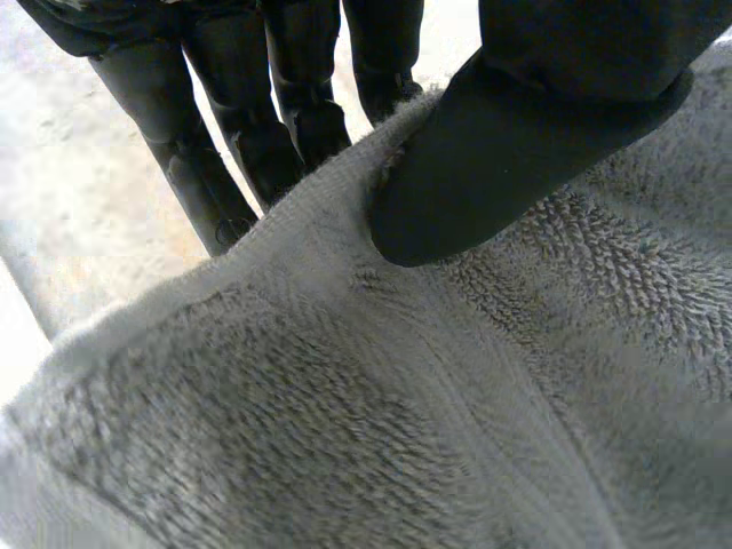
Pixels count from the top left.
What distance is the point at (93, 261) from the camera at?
691 mm
